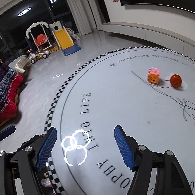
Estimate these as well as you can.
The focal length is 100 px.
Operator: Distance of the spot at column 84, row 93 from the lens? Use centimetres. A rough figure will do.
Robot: 33 centimetres.
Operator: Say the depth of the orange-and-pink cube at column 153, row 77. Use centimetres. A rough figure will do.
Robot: 28 centimetres.
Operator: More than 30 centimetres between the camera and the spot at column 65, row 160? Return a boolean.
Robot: False
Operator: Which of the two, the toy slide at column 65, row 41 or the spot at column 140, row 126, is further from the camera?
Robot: The toy slide at column 65, row 41.
